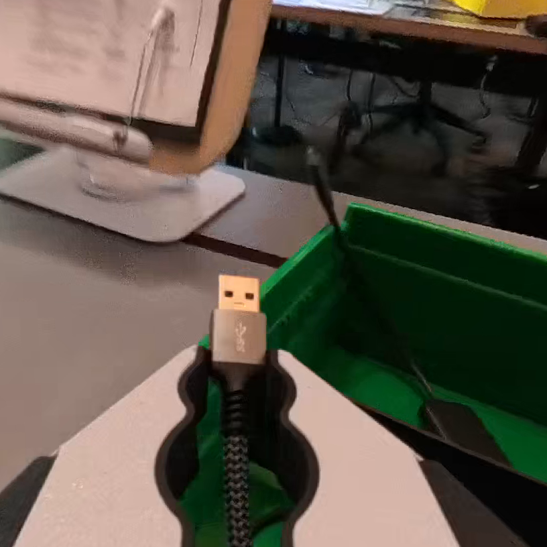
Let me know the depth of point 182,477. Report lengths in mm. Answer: Approx. 98 millimetres.
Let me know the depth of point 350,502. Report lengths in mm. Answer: Approx. 79 millimetres.
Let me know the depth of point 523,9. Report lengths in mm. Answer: Approx. 1617 millimetres.
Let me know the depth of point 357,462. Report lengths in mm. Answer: Approx. 89 millimetres.
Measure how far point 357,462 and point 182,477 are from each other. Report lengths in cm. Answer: Approx. 3.4 centimetres.
